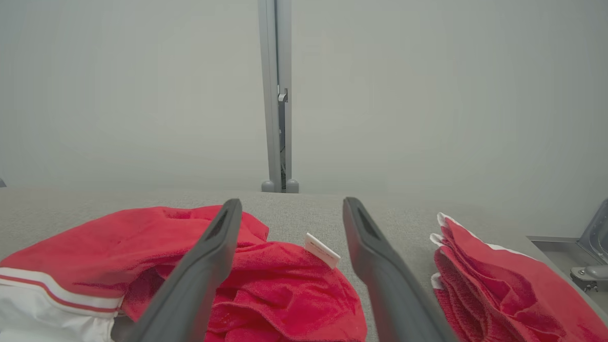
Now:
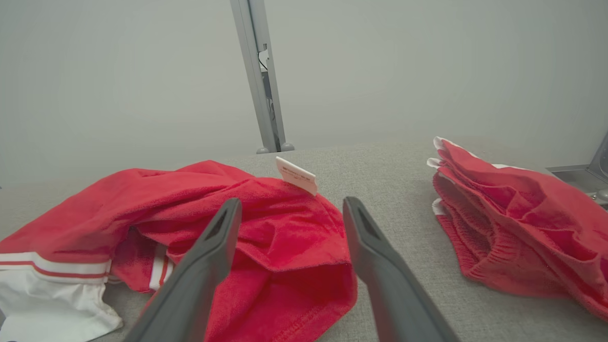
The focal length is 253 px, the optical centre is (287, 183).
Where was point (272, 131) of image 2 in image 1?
[280, 163]
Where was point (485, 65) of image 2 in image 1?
[487, 136]
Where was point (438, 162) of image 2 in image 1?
[441, 240]
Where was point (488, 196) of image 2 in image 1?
[485, 285]
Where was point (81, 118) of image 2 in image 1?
[97, 126]
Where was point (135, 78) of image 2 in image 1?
[158, 98]
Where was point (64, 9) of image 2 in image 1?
[103, 26]
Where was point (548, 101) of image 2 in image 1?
[543, 175]
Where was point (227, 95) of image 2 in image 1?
[243, 127]
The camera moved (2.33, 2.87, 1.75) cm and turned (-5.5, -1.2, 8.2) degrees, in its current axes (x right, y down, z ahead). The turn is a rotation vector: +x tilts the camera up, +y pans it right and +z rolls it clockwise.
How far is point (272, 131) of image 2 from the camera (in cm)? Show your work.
Match in image 1: (280, 163)
Lens distortion: small
Corrected for the turn = (280, 163) rotated by (5.5, 1.2, -8.2) degrees = (281, 139)
Parallax in x = 281 - 272 = 9 px, too small to triangulate
Depth ~ 72.6 cm
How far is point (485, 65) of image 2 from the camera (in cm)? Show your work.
Match in image 1: (487, 136)
Lens distortion: too large to triangulate
Depth ~ 59.3 cm
